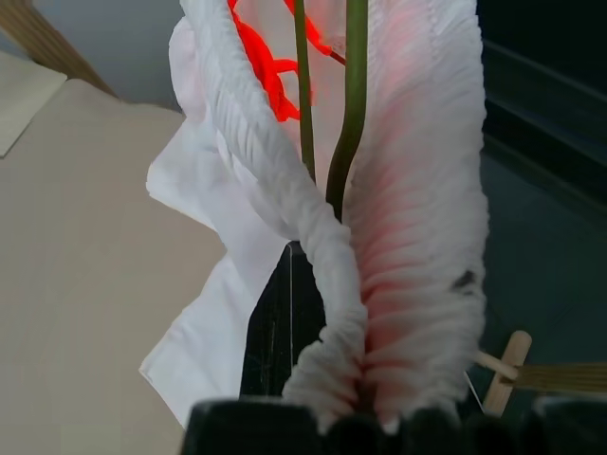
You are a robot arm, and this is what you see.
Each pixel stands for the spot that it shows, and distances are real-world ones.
Point column 51, row 185 and point column 201, row 353 sit about 0.28 meters from each other.
The camera is separated from point column 62, row 86 by 0.49 meters.
Comparing point column 102, row 135 with point column 82, row 78, the nearer to the camera is point column 102, row 135.
Point column 51, row 185 appears at a camera distance of 0.42 meters.
The distance between the camera and point column 39, row 81 comes out to 0.50 meters.
The range from the camera to point column 27, row 352 is 0.34 meters.
The range from the camera to point column 201, row 353 is 0.29 meters.
